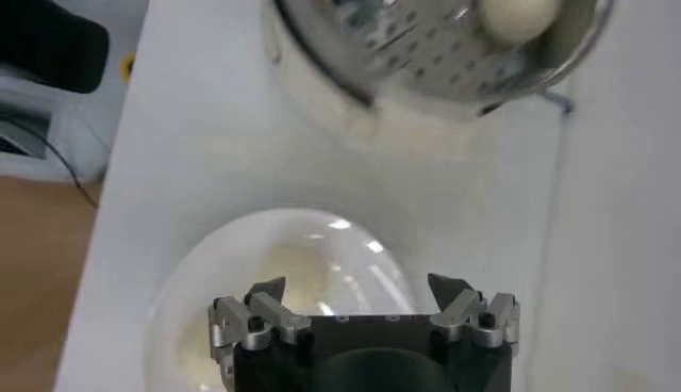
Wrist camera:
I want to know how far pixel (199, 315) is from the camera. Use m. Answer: The depth is 0.397 metres.
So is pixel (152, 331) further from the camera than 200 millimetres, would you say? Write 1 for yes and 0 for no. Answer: 1
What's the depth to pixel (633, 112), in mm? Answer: The depth is 460 millimetres.
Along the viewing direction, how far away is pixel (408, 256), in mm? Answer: 475 millimetres.
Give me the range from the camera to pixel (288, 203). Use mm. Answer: About 434 millimetres.
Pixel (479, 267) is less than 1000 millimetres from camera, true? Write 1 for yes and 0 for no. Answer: 1
